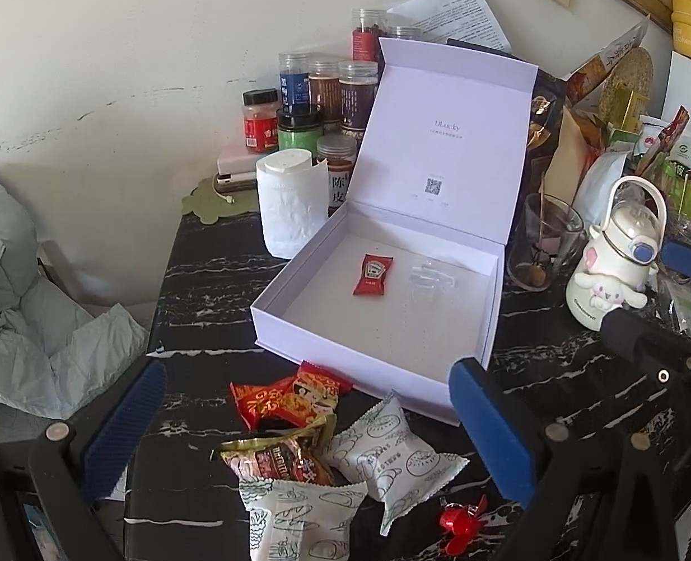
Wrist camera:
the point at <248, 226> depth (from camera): 51 centimeters.
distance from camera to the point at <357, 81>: 44 centimeters.
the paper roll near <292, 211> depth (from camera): 41 centimeters.
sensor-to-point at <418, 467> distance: 22 centimeters.
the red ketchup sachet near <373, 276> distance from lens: 42 centimeters.
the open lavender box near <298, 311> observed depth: 39 centimeters.
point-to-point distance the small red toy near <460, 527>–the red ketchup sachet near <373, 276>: 30 centimeters.
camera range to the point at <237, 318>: 38 centimeters.
